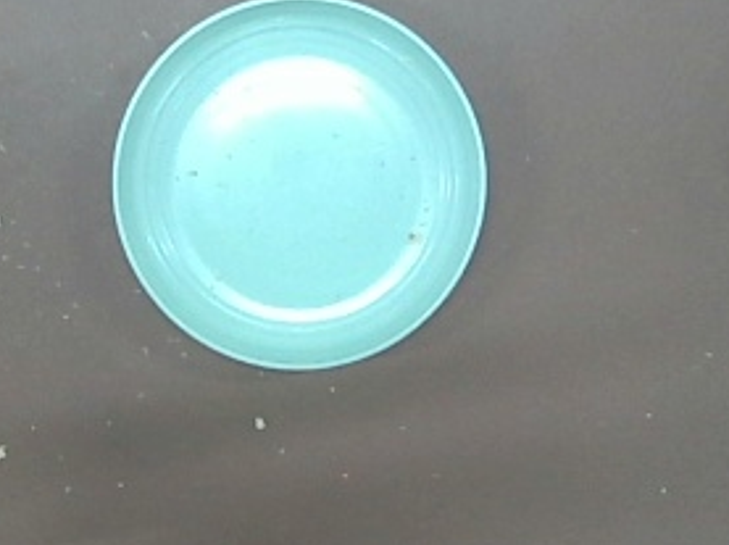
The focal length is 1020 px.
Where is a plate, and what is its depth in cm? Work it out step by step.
Location: (301, 154)
Opposite edges: (114, 181), (485, 181)
Size in pixels = 485 - 114 = 371 px
True size ~ 19.8 cm
Distance = focal length * true size / size in pixels = 1020 * 19.8 / 371 = 54.4 cm
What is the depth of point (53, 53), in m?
0.554
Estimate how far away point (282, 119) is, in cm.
55.2
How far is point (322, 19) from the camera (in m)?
0.536
